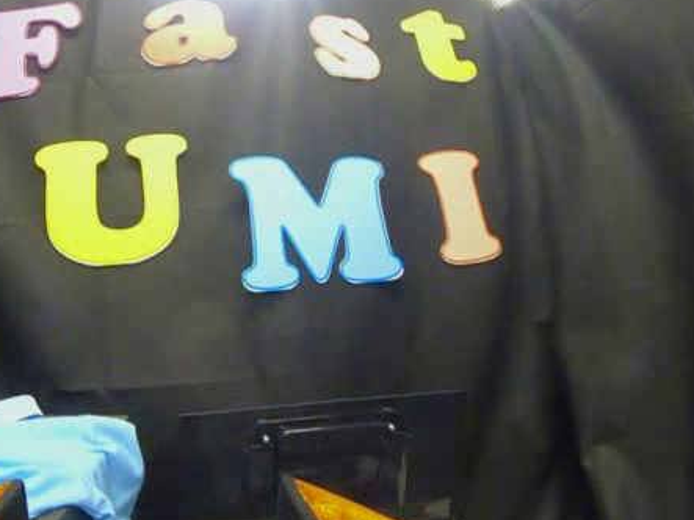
- Work out how far the spot at (384,157) is from the camera's viewpoint. Use cm. Reply in plain English.
- I'd say 114.8 cm.
- What's the camera depth reading for the spot at (367,61), in cm? Reply in plain English.
- 121.7 cm or so.
- depth of the spot at (130,63)
Use cm. Reply in plain English.
- Maybe 104.5 cm.
- what is distance of the spot at (398,281) to the camera
Use cm. Reply in plain English.
- Its depth is about 108.1 cm.
- Depth to the spot at (411,104), please. Use cm. Reply in plain English.
- Its depth is about 121.7 cm.
- The spot at (444,245) is less than 200 cm from camera, true?
- yes
- What's the camera's distance to the spot at (292,119), in cm? Reply in plain English.
- Somewhere near 109.3 cm.
